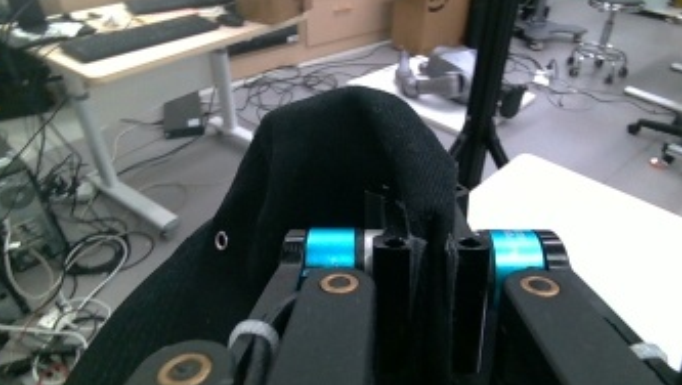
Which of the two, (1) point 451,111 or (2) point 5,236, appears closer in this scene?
(2) point 5,236

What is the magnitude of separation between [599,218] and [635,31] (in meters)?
3.969

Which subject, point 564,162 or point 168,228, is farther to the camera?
point 564,162

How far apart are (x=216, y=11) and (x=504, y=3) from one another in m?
0.997

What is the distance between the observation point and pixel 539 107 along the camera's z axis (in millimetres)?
2476

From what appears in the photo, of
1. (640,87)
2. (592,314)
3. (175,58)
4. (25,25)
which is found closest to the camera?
(592,314)

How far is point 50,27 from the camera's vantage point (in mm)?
1416

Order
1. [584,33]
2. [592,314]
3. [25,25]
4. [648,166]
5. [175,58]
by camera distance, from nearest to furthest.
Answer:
[592,314] < [175,58] < [25,25] < [648,166] < [584,33]

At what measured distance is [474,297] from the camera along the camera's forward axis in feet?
0.270

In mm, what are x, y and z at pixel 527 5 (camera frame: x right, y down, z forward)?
(1544, -1551, 3561)

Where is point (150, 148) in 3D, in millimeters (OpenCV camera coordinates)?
(-874, -203, 2111)

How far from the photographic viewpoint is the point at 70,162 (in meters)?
1.956

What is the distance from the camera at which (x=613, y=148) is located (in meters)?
2.113

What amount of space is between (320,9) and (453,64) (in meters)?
1.079

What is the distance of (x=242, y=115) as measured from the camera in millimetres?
2387

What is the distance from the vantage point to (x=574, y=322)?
5.9 cm

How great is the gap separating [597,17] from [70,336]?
440.3cm

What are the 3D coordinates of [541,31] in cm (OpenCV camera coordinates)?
(155.9, -124.8, 333.4)

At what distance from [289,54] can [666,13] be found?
12.359ft

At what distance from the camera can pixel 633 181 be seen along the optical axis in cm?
188.2

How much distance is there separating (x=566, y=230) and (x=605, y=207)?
0.110 metres

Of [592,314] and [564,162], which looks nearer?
[592,314]

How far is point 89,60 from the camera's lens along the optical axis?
1.238 m
